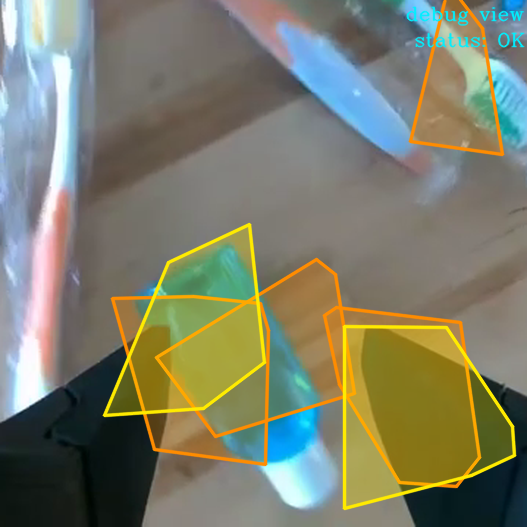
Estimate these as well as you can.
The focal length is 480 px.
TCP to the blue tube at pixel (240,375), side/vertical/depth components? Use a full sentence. Relative to the jaws and in their own frame, the blue tube at pixel (240,375) is 0.4 cm to the left, 2.9 cm down and 3.4 cm forward.
